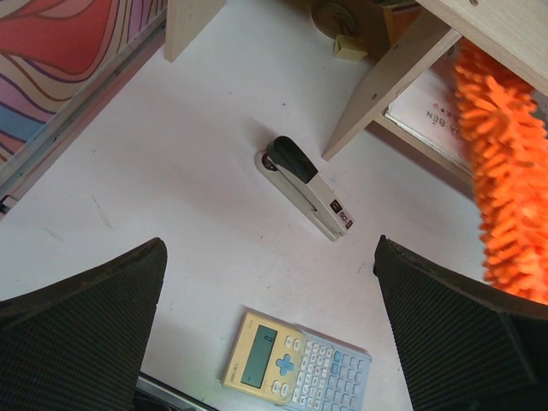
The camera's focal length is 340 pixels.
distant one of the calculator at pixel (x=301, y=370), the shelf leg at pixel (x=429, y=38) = calculator
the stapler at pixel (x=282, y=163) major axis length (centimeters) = 14.1
